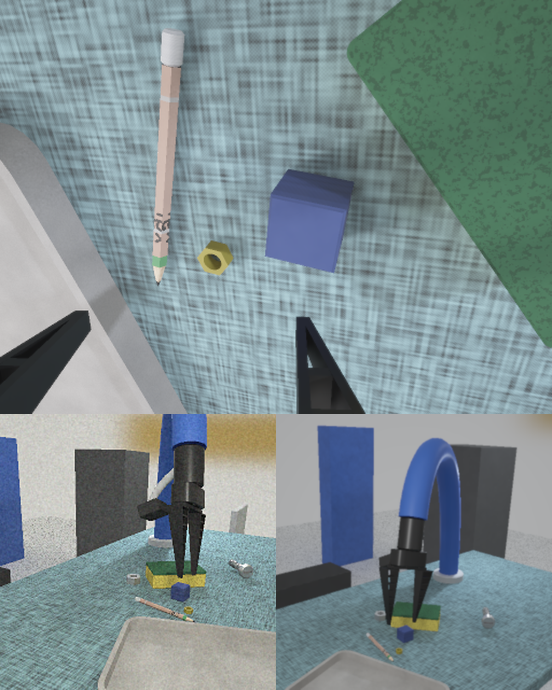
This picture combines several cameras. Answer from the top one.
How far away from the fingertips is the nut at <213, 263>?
5.6 centimeters.
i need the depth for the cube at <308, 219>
12.7 centimeters.
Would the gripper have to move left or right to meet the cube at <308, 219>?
Right.
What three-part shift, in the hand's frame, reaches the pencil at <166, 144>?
Left: 1.8 centimeters / up: 4.9 centimeters / forward: 4.6 centimeters.
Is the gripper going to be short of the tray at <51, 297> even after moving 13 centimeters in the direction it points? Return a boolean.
False
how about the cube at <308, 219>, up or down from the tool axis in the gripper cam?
Up.
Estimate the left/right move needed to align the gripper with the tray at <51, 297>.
Left: 10.5 centimeters.
